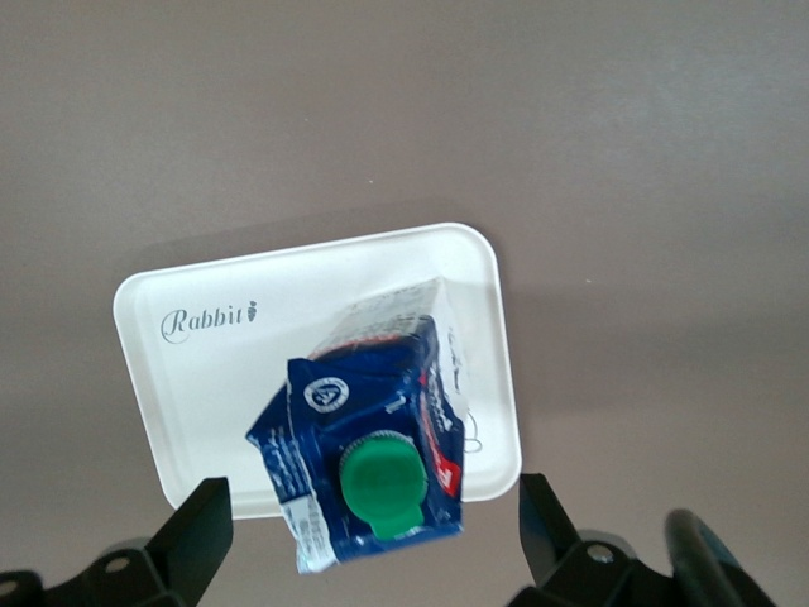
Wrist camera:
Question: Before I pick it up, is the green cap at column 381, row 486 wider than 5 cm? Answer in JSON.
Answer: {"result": false}

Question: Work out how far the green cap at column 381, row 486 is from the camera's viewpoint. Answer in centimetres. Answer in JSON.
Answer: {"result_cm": 17.6}

